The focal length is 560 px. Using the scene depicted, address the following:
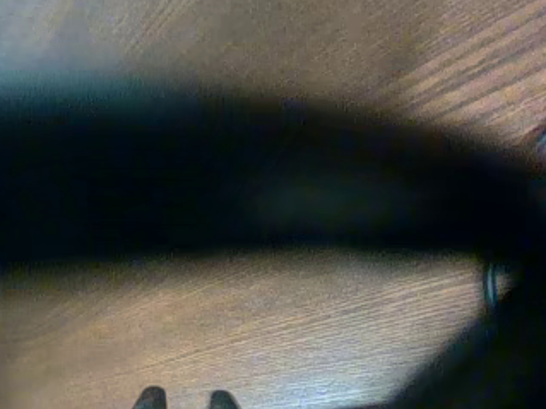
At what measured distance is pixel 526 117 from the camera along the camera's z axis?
255 millimetres

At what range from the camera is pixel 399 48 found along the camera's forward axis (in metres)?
0.291

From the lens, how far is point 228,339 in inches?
15.69

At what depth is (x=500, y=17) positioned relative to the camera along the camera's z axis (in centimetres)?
25.8

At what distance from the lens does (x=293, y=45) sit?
33.4 centimetres

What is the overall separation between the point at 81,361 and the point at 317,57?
0.410 meters

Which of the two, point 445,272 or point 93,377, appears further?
point 93,377

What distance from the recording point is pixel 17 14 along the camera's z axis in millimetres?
581

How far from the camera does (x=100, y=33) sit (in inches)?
18.67

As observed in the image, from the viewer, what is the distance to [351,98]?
0.311 metres

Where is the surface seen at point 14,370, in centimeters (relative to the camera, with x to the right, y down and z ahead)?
(-34.4, 22.2, 69.5)

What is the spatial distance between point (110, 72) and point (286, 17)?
198 mm

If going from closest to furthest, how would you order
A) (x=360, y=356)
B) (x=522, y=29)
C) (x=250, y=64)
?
(x=522, y=29) < (x=360, y=356) < (x=250, y=64)

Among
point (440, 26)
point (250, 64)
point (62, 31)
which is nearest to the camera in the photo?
point (440, 26)

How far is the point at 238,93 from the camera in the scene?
1.207 feet

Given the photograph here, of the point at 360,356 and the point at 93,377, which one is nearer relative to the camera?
the point at 360,356

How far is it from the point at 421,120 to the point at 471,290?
85 millimetres

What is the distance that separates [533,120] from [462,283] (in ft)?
0.265

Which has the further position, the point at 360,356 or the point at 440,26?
the point at 360,356

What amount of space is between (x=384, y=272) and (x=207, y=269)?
5.72 inches

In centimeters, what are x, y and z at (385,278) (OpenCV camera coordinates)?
(5.9, 3.9, 30.8)

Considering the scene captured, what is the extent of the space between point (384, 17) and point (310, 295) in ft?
0.530

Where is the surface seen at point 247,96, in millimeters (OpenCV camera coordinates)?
(-18, -70, 364)
